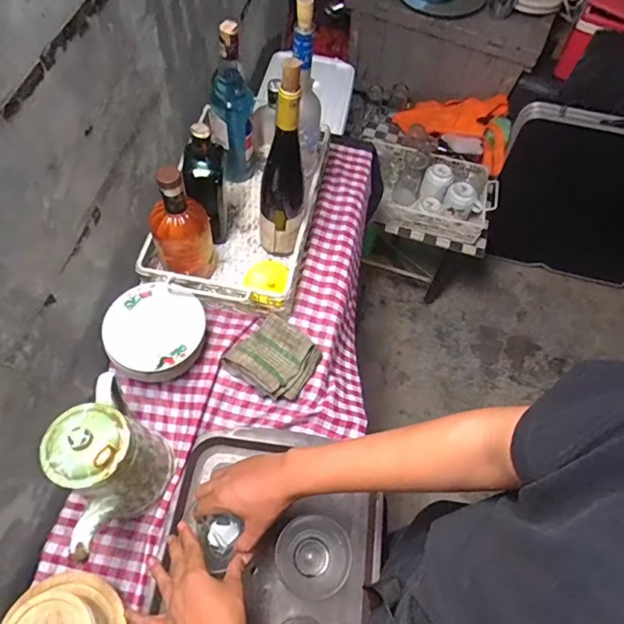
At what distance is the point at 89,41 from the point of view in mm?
576

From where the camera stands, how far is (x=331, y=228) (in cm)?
90.9

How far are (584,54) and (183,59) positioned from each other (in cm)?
121.2

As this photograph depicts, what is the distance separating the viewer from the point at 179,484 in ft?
2.29

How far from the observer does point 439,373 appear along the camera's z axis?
1658mm

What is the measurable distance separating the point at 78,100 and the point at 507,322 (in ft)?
5.38

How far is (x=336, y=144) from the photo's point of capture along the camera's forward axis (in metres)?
1.01

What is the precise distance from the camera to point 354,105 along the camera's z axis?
58.31 inches

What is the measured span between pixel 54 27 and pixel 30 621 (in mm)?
659

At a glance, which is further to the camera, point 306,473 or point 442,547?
point 306,473

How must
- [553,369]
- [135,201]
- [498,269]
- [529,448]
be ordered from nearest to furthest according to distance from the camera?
[529,448] → [135,201] → [553,369] → [498,269]

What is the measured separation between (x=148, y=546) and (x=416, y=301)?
135.6 cm

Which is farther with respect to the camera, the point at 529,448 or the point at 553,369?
the point at 553,369

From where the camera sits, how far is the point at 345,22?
1.51 m

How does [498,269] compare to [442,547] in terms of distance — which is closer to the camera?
[442,547]

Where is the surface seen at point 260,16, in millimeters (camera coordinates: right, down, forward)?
(-143, -818, 1308)

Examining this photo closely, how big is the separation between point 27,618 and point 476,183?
4.940 ft

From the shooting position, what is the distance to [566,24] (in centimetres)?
140.4

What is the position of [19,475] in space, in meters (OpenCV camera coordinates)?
(-0.374, 0.208, 0.605)

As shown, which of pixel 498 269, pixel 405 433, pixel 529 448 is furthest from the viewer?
pixel 498 269

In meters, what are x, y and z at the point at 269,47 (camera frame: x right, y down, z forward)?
(-0.122, -0.768, 1.374)

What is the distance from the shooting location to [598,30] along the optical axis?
1.36m

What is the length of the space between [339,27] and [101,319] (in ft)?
4.31
